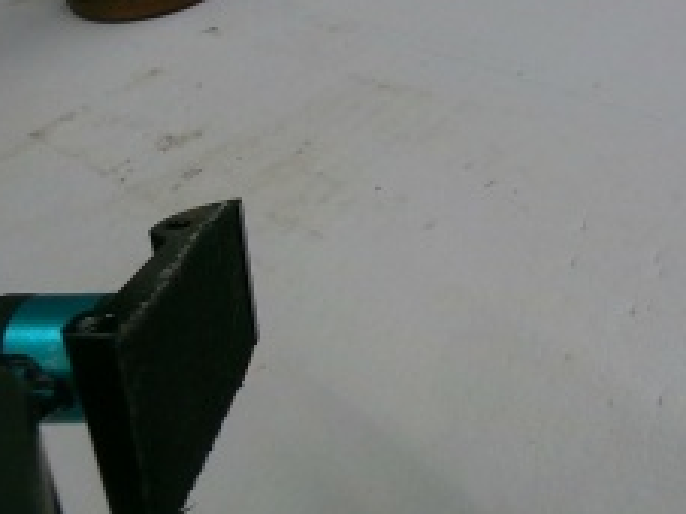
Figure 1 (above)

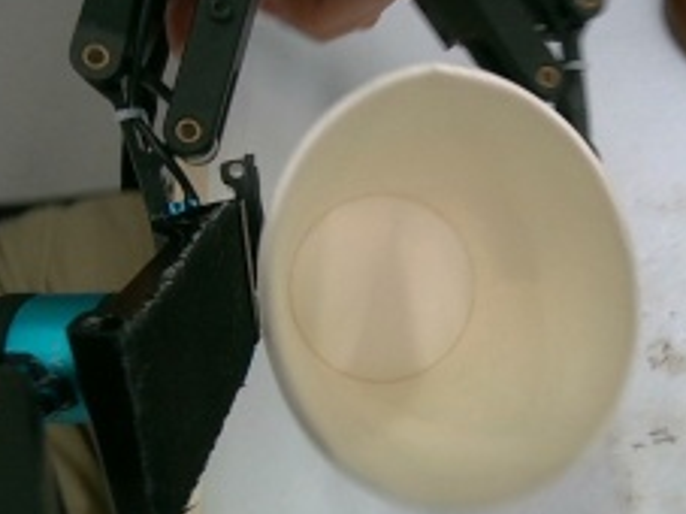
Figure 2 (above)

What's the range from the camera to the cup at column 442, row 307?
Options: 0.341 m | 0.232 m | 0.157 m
0.157 m
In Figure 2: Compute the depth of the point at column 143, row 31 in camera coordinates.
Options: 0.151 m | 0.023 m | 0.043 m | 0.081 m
0.151 m
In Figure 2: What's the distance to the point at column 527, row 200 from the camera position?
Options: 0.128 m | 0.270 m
0.128 m
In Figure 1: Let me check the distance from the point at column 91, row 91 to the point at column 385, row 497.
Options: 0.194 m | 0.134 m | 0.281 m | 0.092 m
0.281 m
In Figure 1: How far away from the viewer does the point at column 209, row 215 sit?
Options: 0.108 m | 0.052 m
0.108 m
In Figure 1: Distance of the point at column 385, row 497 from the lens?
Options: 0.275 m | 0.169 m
0.169 m
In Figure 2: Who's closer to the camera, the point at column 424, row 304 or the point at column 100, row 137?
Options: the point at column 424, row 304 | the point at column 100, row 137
the point at column 424, row 304
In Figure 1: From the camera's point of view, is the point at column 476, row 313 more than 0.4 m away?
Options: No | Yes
No
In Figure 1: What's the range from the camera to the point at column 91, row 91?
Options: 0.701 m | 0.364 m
0.364 m
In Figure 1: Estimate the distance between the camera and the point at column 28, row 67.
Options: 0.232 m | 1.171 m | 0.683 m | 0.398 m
0.398 m
